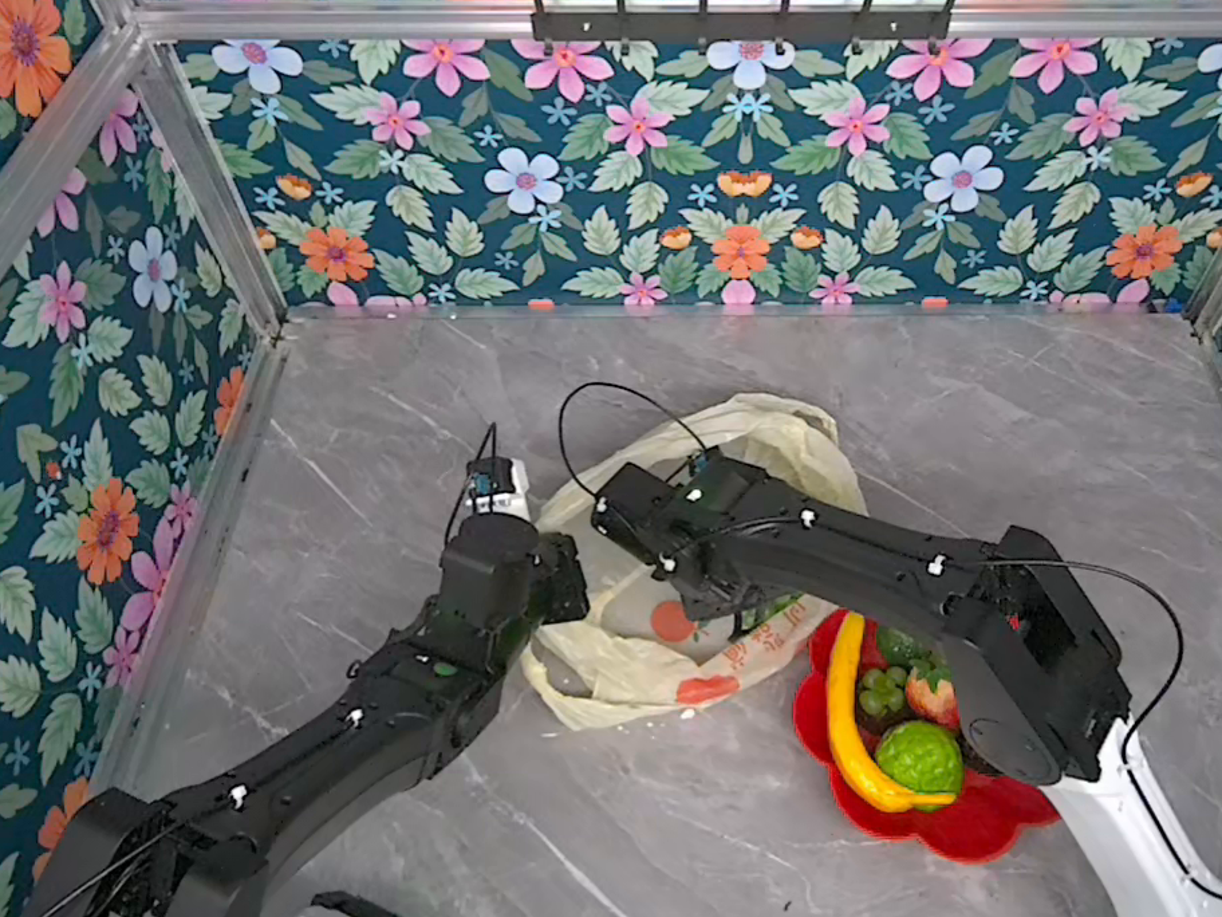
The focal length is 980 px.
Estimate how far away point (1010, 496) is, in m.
1.061
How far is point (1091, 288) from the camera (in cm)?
124.6
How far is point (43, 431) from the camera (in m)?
0.865
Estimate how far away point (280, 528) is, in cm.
103.8
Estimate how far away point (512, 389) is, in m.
1.162
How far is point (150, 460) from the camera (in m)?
1.030
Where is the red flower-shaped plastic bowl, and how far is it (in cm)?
(990, 813), 82.7 cm
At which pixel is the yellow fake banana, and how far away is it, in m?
(866, 770), 0.819 m
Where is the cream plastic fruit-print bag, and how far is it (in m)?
(635, 657), 0.880 m
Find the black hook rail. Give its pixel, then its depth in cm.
(702, 27), 93.9 cm
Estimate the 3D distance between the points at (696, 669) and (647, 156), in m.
0.562
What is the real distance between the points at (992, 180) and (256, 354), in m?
0.926
